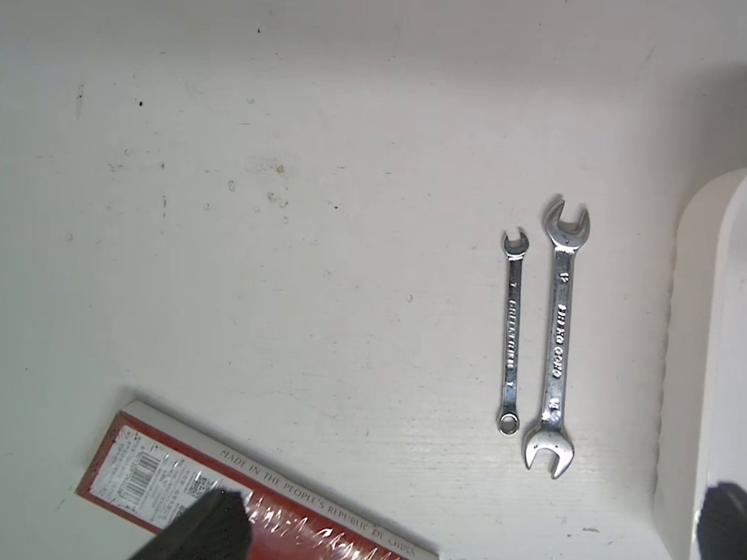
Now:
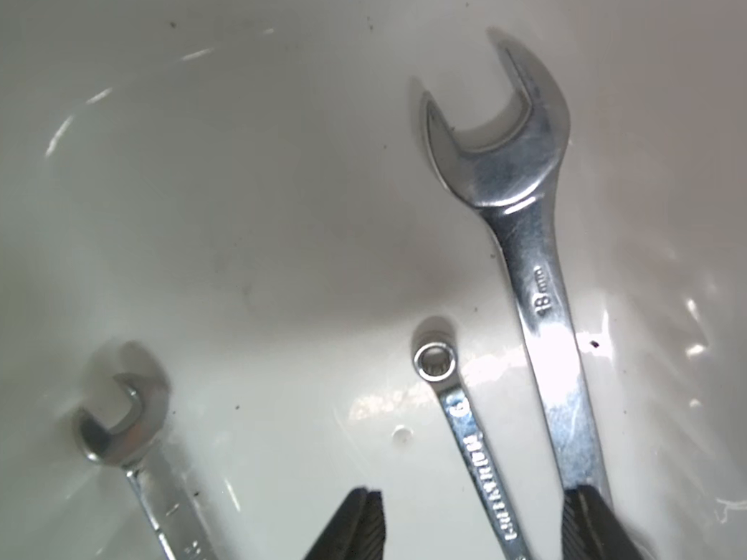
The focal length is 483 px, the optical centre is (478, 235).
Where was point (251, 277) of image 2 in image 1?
[745, 276]
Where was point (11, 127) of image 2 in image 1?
[685, 184]
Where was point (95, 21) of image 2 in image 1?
[733, 160]
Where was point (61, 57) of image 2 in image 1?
[715, 167]
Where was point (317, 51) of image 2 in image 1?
out of view
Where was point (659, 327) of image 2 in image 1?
out of view
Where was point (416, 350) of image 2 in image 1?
out of view
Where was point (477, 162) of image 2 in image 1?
out of view
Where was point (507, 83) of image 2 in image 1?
out of view
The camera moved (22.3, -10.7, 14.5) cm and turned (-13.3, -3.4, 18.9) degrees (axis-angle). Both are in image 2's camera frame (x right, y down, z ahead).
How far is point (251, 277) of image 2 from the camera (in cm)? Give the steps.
Same point in image 1: (745, 276)
Lens distortion: small
Corrected for the turn = (745, 276) rotated by (13.3, 3.4, -18.9) degrees = (772, 64)
Disparity in x = 772 − 251 = 521 px
Pixels from centre = 772 − 478 = 294 px
Depth = (focal length × move right − pixels from centre × move ahead) / disparity = (483 × 22.3 − 294 × 14.5) / 521 = (10770.9 − 4263) / 521 = 6507.9 / 521 = 12.5 cm
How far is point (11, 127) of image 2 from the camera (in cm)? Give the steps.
Same point in image 1: (685, 184)
Lens distortion: small
Corrected for the turn = (685, 184) rotated by (13.3, 3.4, -18.9) degrees = (686, -13)
Disparity in x = 686 − 11 = 675 px
Pixels from centre = 686 − 478 = 208 px
Depth = (focal length × move right − pixels from centre × move ahead) / disparity = (483 × 22.3 − 208 × 14.5) / 675 = (10770.9 − 3016) / 675 = 7754.9 / 675 = 11.5 cm
